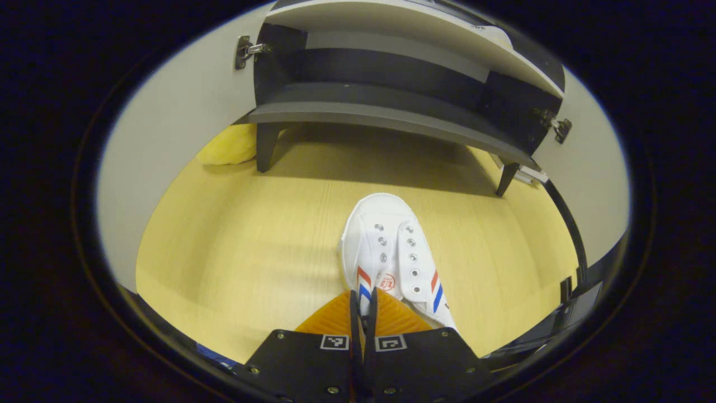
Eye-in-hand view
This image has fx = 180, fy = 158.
From where the picture was taken, the shoe cabinet at [391, 106] is about 0.21 m away.
From where the picture was taken, the bench at [235, 252] is about 0.18 m away.
From where the picture was taken, point [490, 151] is about 0.19 m away.
